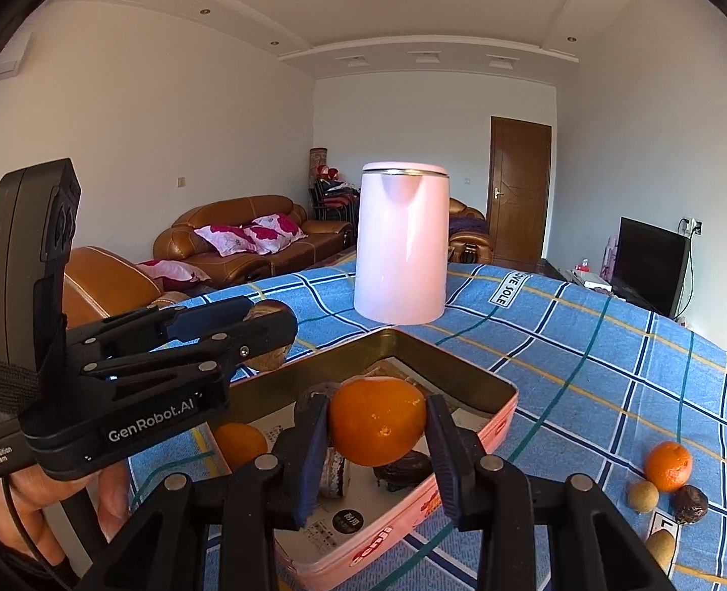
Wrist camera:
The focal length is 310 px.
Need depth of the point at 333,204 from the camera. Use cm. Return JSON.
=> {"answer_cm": 392.6}
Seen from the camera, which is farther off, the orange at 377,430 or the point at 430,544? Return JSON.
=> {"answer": "point at 430,544"}
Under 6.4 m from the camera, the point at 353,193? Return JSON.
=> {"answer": true}
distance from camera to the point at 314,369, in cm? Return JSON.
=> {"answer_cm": 25.7}
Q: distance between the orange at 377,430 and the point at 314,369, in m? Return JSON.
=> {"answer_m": 0.167}
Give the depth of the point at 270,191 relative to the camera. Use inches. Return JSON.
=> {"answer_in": 140.7}
